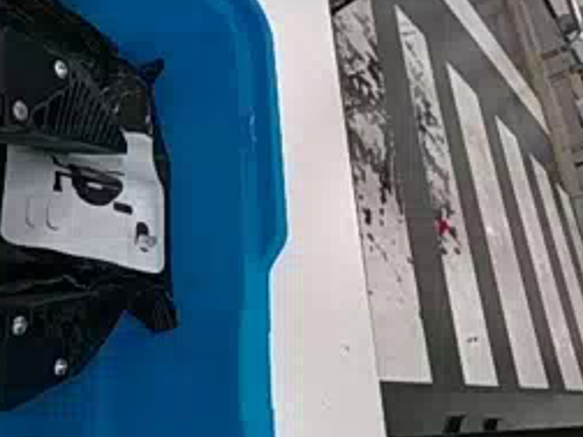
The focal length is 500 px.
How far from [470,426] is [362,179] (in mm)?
1066

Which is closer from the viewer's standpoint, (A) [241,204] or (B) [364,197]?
(A) [241,204]

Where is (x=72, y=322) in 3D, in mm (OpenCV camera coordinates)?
(-67, 32, 152)

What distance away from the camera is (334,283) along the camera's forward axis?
0.32 m

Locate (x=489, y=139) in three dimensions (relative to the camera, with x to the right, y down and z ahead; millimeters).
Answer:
(1331, -532, 3400)

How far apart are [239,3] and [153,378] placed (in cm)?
15.4

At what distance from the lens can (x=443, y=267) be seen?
88.22 inches

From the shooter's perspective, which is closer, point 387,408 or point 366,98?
point 387,408

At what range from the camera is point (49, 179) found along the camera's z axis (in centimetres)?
15.7

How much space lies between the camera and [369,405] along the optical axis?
30.5 cm

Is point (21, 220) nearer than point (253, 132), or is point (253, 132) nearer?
point (21, 220)

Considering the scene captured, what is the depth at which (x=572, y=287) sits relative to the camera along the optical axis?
3.82 metres

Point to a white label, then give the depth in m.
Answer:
[63, 230], 0.156 m

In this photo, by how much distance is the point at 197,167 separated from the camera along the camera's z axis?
0.658 ft

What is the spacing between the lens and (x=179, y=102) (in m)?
0.22

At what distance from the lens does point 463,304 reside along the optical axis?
227.6 cm

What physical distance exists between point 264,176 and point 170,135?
5.1 cm

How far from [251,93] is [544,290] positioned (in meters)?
3.52
